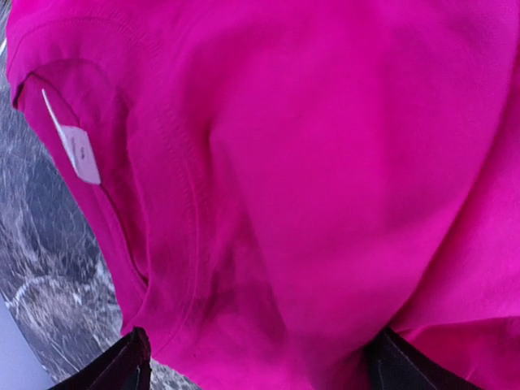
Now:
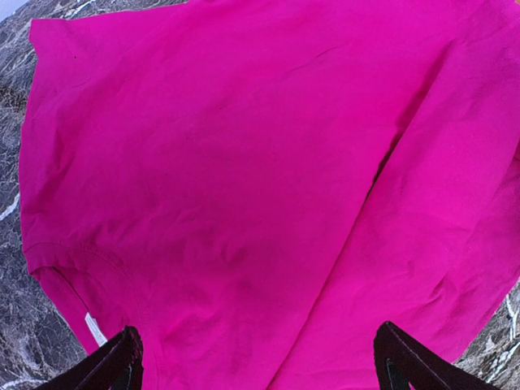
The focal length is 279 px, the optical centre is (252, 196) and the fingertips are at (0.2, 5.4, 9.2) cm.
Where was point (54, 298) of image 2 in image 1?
[42, 132]
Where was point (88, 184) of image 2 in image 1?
out of view
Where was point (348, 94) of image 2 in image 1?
out of view
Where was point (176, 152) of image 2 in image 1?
out of view
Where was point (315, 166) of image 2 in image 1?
out of view
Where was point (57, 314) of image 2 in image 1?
[46, 157]
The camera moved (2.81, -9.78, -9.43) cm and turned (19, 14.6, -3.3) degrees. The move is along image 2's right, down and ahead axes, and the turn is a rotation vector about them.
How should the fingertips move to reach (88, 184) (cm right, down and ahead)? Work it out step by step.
Match in image 1: out of view, so can't triangulate
Depth by eye: about 19.7 cm
Right of the camera: about -13.2 cm
Down from the camera: about -1.0 cm
From the fingertips = (right, down, depth) - fingertips = (-13.2, -1.0, 19.7) - (0.2, 5.4, 9.2) = (-13.4, -6.4, 10.5) cm
Between the fingers? no
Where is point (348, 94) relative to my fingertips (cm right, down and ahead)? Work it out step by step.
Match in image 1: out of view, so can't triangulate
Depth by eye: about 19.8 cm
Right of the camera: about 7.4 cm
Down from the camera: about -7.9 cm
From the fingertips = (right, down, depth) - fingertips = (7.4, -7.9, 19.8) - (0.2, 5.4, 9.2) = (7.2, -13.3, 10.6) cm
Between the fingers? no
